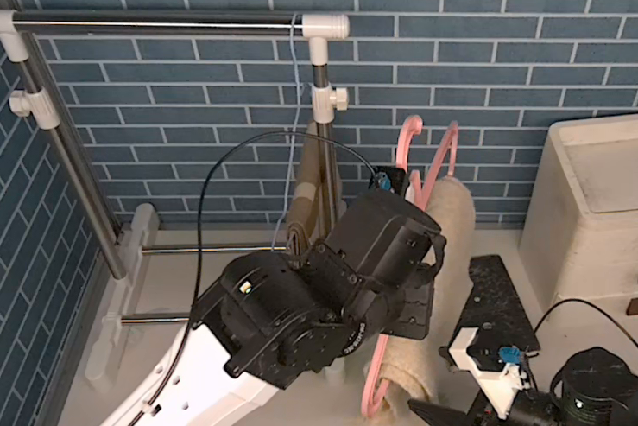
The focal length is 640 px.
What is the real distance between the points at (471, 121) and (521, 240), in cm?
24.1
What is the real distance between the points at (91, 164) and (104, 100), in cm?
14.6
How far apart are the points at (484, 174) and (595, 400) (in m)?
0.712
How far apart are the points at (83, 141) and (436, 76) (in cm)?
62.5
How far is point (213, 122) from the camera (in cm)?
109.0
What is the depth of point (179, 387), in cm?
40.4
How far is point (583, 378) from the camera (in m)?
0.546
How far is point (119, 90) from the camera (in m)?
1.037
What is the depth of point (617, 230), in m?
0.920
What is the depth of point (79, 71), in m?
1.011
